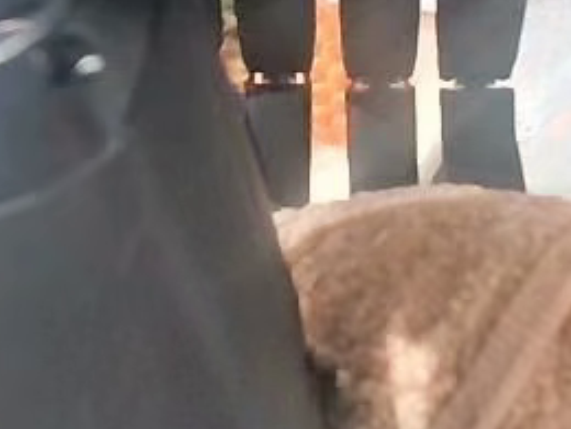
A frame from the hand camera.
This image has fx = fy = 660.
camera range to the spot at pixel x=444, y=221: 6.5 cm
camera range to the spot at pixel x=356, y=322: 6.4 cm
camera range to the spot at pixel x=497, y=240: 6.2 cm
